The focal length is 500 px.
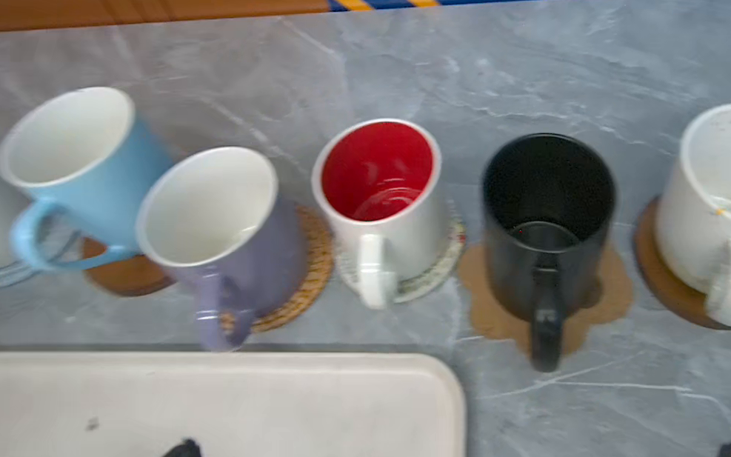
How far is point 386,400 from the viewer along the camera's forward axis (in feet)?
1.126

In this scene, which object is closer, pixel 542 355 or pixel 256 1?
pixel 542 355

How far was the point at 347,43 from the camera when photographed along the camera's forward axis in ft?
1.815

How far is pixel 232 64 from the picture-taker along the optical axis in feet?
1.886

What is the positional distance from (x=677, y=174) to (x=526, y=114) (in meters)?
0.191

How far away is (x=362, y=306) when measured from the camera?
390 mm

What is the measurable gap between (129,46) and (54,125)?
264 millimetres

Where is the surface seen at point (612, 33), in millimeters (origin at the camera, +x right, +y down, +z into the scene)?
(258, -193, 473)

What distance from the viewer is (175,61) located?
0.598m

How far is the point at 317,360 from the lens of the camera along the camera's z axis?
36.3 centimetres

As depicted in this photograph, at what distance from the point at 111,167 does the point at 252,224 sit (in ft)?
0.326

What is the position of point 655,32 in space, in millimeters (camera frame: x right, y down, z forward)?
(301, -192, 458)

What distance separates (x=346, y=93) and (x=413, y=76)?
0.070 metres

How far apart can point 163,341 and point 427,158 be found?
0.234m

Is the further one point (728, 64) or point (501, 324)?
point (728, 64)

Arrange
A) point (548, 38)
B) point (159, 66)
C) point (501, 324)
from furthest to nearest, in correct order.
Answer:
point (159, 66) → point (548, 38) → point (501, 324)

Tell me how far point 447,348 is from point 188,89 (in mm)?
388

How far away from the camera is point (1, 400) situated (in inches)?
16.51

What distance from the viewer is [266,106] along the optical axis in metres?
0.529

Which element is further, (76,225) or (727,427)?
(76,225)

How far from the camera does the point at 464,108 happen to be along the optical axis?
0.466m

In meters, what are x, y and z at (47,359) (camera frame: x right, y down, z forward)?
(-0.220, 0.085, 0.421)

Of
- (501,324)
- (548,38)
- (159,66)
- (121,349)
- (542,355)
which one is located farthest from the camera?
(159,66)
